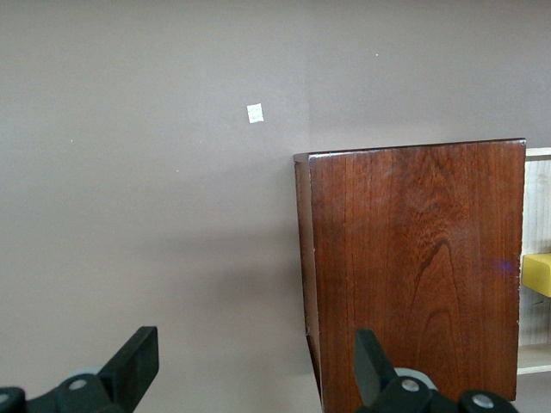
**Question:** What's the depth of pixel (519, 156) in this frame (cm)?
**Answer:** About 38.5 centimetres

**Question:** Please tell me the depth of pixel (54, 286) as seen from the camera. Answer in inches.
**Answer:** About 23.5 inches

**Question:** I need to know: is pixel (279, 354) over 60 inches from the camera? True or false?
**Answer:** False

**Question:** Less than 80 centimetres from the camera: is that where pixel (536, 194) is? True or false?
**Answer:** True

